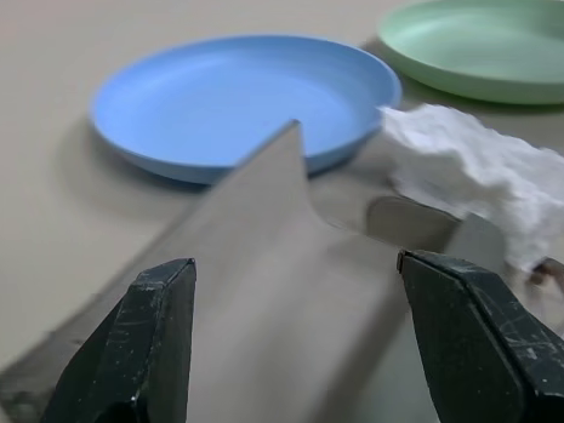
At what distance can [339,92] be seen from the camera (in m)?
0.33

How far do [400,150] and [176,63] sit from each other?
20.9 cm

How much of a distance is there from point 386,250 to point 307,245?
0.111 ft

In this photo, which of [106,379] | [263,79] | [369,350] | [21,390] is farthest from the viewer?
[263,79]

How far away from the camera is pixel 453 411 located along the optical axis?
0.08 metres

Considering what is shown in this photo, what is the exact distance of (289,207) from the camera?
0.698 feet

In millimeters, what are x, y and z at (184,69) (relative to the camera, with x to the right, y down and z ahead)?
(-74, -108, 362)

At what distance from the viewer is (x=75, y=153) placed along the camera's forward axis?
0.948 ft

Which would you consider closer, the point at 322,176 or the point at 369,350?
the point at 369,350

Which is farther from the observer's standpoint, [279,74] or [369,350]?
[279,74]

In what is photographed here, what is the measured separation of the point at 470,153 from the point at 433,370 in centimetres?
15.1

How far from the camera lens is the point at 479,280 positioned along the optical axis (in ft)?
0.27

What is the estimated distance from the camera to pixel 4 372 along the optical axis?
96mm

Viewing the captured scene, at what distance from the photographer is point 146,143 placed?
28.7cm

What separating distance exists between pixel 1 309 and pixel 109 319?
6.10 inches

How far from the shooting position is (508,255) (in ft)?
0.63

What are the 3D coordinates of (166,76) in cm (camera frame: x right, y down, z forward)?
(-8.6, -10.0, 35.1)

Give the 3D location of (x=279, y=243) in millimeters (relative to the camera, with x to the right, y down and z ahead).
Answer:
(-1, 14, 205)

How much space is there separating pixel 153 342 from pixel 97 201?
0.20 metres

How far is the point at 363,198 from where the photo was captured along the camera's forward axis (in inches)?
9.34

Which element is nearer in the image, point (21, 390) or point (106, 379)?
point (106, 379)

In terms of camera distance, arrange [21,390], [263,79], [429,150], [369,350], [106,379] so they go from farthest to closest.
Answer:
[263,79]
[429,150]
[369,350]
[21,390]
[106,379]

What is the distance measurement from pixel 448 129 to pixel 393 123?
2.5 cm
